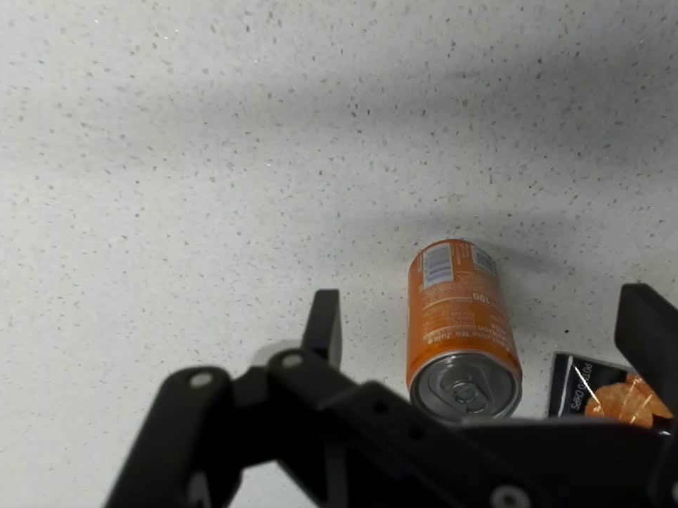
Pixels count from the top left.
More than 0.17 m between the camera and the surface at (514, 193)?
yes

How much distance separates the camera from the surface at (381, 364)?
37.9 cm

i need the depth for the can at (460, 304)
25.6 cm

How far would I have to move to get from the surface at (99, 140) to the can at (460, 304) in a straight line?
22.4 cm

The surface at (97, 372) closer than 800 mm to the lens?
yes

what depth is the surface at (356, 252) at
33.0 cm

